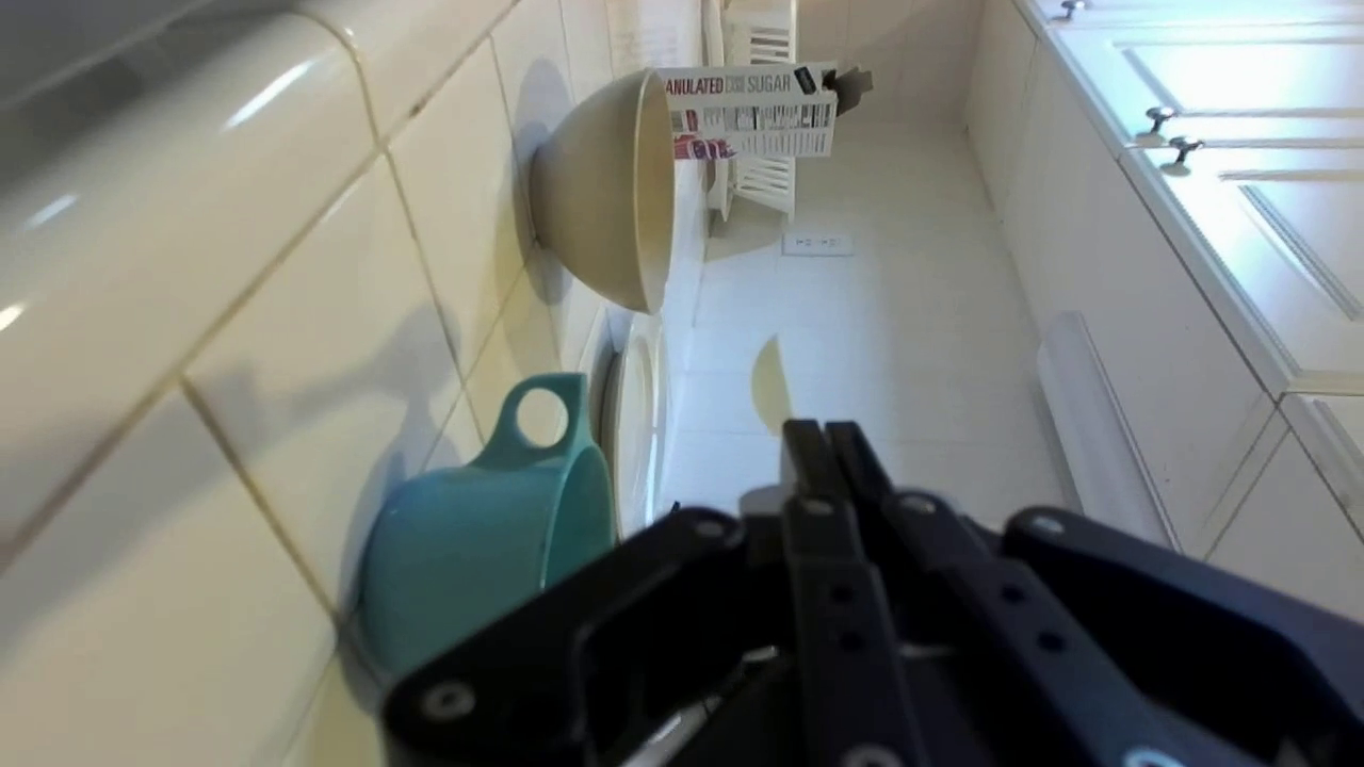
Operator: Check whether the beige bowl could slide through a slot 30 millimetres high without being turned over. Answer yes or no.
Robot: no
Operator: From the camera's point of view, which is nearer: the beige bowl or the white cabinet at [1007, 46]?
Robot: beige bowl
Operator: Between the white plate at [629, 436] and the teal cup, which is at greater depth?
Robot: white plate
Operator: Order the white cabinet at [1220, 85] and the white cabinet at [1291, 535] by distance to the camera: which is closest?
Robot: white cabinet at [1291, 535]
